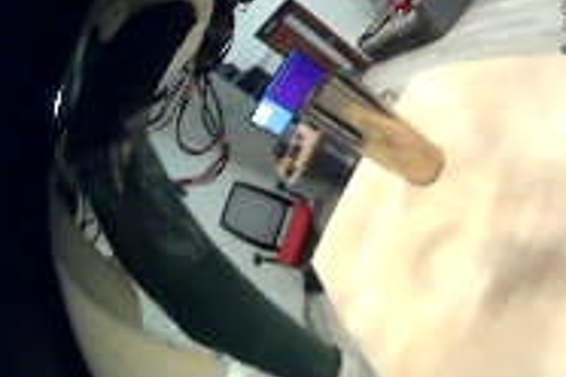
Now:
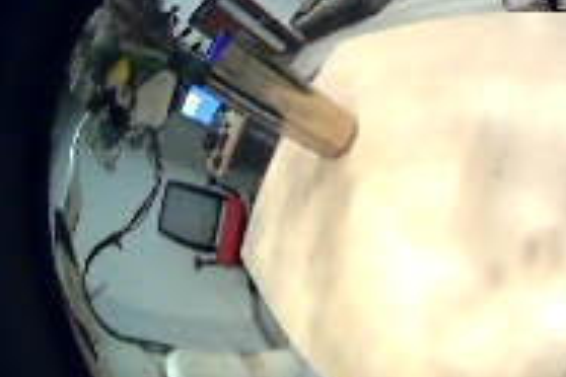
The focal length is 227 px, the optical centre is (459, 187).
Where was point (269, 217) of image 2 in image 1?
[350, 235]
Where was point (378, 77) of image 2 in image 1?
[462, 112]
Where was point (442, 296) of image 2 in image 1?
[523, 323]
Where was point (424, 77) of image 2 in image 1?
[508, 117]
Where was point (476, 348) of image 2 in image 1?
[548, 370]
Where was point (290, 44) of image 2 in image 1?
[358, 64]
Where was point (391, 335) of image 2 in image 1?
[468, 354]
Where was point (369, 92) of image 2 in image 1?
[454, 126]
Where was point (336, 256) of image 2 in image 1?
[420, 277]
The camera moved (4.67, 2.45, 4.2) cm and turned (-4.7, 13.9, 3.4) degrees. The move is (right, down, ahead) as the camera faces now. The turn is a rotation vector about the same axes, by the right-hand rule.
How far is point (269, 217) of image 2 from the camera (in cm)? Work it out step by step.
Same point in image 1: (350, 235)
Lens distortion: too large to triangulate
Depth ≈ 47.9 cm
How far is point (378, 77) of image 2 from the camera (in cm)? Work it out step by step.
Same point in image 1: (462, 112)
Lens distortion: too large to triangulate
Depth ≈ 45.7 cm
